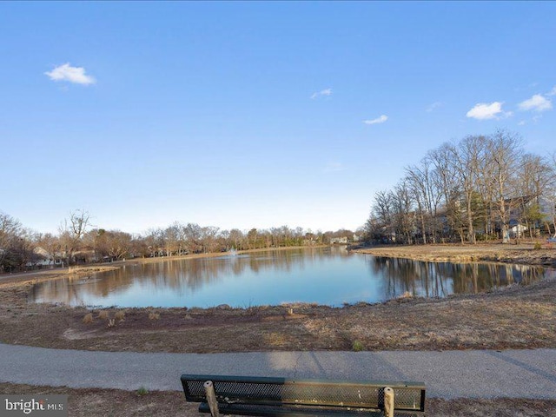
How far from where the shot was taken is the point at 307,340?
273 inches

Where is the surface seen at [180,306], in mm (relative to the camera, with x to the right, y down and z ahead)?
(-5086, 5086, 18094)

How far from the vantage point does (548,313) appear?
25.8ft

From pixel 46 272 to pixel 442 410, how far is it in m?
59.6

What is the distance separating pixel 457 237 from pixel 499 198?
14448 mm

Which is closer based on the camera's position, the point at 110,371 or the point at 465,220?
the point at 110,371

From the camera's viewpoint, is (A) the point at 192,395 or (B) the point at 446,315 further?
(B) the point at 446,315

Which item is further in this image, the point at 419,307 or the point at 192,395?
the point at 419,307

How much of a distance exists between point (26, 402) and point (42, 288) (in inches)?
1303

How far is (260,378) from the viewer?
3246 millimetres

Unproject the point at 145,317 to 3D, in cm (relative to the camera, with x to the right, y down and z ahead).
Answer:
(-467, 384, 1225)

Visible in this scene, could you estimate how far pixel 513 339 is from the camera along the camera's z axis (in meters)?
6.15

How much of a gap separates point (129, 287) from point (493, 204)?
4555 centimetres

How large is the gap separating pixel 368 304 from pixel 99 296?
18673mm

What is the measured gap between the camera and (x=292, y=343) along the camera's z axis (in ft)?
22.2

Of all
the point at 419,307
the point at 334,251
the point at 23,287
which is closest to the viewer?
the point at 419,307

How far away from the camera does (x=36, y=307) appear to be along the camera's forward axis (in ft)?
55.8

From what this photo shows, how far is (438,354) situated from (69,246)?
2844 inches

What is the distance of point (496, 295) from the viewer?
1330 cm

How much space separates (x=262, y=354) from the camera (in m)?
6.19

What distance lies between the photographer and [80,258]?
7750 cm

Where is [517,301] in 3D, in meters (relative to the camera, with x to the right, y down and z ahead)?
(6.56, 2.56, 9.52)

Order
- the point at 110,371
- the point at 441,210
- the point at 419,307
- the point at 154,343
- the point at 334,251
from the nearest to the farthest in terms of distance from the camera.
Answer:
1. the point at 110,371
2. the point at 154,343
3. the point at 419,307
4. the point at 441,210
5. the point at 334,251
